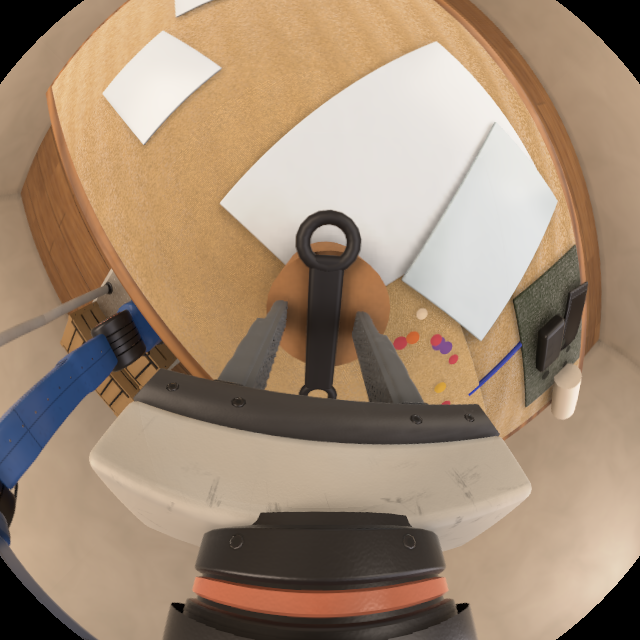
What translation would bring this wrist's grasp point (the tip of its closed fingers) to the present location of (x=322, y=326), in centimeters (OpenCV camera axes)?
(0.2, 0.6, -0.7)

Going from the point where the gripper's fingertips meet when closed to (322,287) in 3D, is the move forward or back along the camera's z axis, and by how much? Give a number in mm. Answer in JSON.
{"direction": "back", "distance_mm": 20}

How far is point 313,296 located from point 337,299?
0.019 m

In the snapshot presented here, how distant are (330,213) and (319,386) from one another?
156 millimetres

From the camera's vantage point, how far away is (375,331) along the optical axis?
0.167 metres

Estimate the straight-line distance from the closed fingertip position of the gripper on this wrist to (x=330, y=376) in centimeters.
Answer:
5.7

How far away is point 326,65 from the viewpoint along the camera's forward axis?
0.614 ft

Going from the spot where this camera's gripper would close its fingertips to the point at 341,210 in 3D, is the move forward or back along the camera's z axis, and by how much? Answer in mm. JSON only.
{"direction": "forward", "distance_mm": 56}

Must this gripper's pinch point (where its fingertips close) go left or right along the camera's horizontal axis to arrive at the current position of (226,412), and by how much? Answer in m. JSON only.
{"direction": "left", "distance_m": 0.028}

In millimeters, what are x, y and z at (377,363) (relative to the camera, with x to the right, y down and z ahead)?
(32, 24, 128)

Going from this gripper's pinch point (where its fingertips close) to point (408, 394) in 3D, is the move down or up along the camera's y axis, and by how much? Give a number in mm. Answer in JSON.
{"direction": "down", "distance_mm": 35}

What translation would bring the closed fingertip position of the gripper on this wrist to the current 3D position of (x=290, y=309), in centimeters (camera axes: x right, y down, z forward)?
(-2.6, -0.8, -0.2)

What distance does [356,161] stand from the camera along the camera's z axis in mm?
239

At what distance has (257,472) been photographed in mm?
47

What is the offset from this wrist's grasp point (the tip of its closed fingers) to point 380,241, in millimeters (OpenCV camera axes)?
(74, -96, 70)

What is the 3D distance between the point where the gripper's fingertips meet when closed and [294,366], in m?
0.163

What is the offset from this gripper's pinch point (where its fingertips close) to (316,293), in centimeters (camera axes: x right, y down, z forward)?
(-0.3, -2.0, -1.8)

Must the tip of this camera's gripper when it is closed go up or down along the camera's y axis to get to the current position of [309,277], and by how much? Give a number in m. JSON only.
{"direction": "up", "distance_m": 0.033}

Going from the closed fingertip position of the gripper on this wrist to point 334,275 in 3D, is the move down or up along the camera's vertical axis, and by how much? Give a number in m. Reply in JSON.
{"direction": "up", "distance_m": 0.034}
